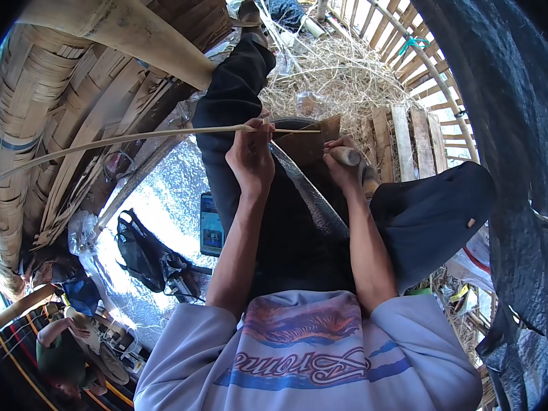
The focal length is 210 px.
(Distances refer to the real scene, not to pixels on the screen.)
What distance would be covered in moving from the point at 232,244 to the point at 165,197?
358 millimetres

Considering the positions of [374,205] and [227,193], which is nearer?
[227,193]

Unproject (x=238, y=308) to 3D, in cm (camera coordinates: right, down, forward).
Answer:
(-6.5, 18.6, 34.4)

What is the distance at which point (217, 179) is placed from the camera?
375mm

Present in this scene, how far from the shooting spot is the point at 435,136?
724mm

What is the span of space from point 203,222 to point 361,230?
406 mm

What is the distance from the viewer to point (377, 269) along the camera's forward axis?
33.5 centimetres

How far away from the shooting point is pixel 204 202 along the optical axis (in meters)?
0.556

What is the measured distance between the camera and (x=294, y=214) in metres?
0.458

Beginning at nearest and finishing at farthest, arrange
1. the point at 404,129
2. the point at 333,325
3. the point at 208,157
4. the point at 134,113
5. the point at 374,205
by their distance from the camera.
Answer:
the point at 333,325 → the point at 208,157 → the point at 134,113 → the point at 374,205 → the point at 404,129

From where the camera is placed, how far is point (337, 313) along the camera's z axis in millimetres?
282

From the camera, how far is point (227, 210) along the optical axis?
38.9 cm

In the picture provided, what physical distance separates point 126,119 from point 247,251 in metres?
0.459

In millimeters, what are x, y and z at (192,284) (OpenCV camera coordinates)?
(-259, 247, 595)

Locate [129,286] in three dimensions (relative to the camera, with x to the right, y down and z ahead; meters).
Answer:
(-0.596, 0.331, 0.664)

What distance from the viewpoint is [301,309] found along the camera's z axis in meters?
0.304

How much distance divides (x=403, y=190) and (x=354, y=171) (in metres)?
0.165

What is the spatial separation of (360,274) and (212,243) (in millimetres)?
387

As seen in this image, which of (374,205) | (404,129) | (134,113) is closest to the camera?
(134,113)

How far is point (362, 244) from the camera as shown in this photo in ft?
1.215

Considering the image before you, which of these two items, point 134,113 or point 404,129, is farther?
point 404,129

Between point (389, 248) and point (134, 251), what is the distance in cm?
73.3

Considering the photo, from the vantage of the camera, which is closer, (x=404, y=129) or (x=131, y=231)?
(x=131, y=231)
